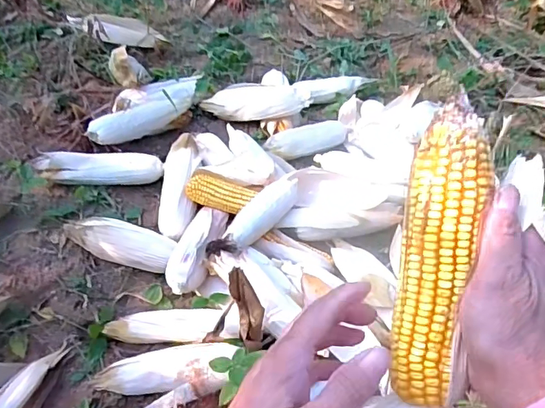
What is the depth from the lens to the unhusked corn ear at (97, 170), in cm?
90.2
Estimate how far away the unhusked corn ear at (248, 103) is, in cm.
99.8
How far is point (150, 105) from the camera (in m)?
0.944
